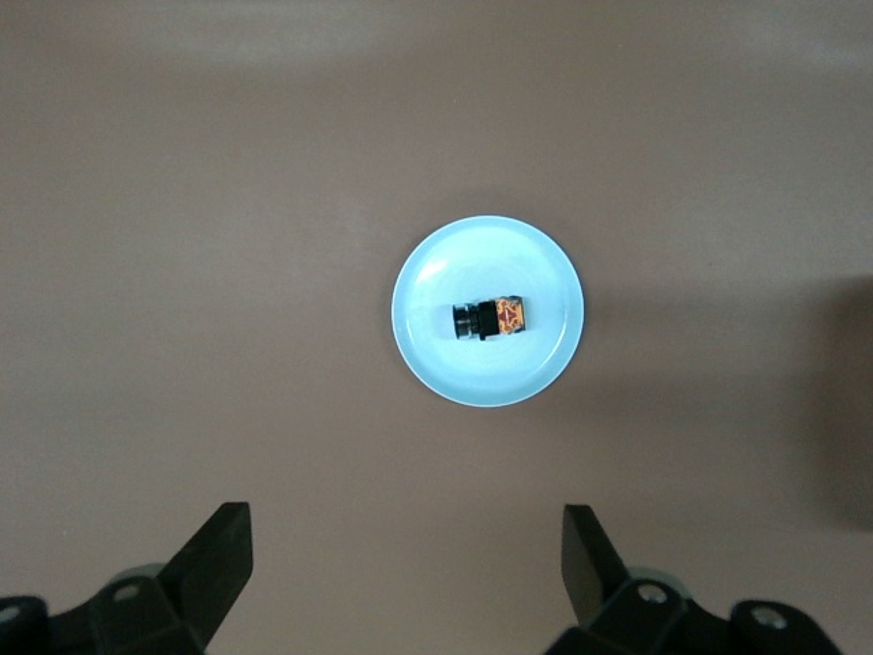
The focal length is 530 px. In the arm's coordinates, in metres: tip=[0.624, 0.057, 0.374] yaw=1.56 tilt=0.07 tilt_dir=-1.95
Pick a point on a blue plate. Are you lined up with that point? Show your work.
Blue plate: at (480, 258)
Where the gripper would land: (454, 371)
Gap right in the picture ~ 0.029 m
Gap up in the picture ~ 0.111 m
Picture right, in the arm's axes = (cos(yaw), sin(yaw)) = (cos(1.56), sin(1.56)) = (0.011, 1.000)
Picture up, in the arm's axes = (-sin(yaw), cos(yaw)) = (-1.000, 0.011)
Move = gap right * picture right + gap up * picture up = 0.029 * (0.011, 1.000) + 0.111 * (-1.000, 0.011) = (-0.111, 0.030) m
Goal = tip + move = (0.624, 0.057) + (-0.111, 0.030) = (0.513, 0.087) m
Length of the move = sqrt((-0.111)**2 + 0.030**2) = 0.115 m
Lined up (within 0.02 m)? 0.115 >= 0.02, so no
